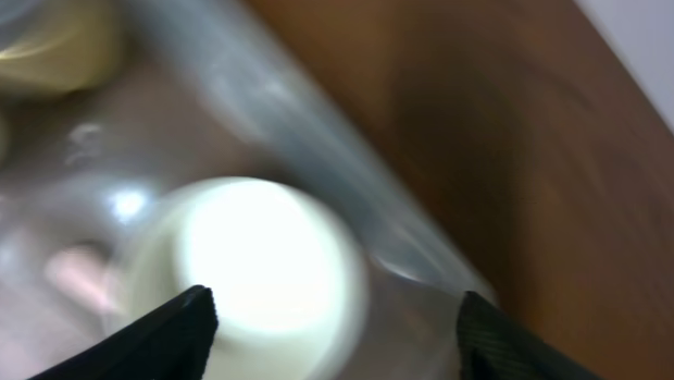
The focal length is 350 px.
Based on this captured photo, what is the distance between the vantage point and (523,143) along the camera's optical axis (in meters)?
0.32

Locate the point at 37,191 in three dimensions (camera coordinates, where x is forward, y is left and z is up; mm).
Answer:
(204, 178, -1)

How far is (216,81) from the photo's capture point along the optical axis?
23.6 cm

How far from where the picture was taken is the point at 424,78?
28.6 cm

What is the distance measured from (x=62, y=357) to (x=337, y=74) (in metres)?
0.26

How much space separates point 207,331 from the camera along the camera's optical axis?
0.09 metres

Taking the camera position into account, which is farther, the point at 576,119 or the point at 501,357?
the point at 576,119

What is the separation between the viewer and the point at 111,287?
0.21 m

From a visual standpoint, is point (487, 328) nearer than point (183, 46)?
Yes

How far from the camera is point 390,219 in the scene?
275 millimetres

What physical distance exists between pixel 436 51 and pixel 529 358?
0.27 metres

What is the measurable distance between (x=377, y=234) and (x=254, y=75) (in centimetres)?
14.7

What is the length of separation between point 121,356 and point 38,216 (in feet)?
0.67

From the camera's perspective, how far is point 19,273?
0.20 metres

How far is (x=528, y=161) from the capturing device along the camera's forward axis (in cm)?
31.8

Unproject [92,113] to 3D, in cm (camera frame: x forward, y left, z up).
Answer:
(21.3, 15.1, 4.7)

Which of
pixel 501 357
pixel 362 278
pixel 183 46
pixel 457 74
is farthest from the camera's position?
pixel 457 74

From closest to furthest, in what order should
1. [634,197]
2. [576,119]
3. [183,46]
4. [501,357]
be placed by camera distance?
[501,357] → [183,46] → [576,119] → [634,197]

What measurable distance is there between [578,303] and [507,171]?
14.9 cm

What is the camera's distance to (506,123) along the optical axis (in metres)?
0.31

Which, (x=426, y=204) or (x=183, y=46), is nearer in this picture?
(x=183, y=46)

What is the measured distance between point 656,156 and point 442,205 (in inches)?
10.33

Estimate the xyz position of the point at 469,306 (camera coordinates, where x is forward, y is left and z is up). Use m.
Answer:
(0.089, -0.033, -0.029)
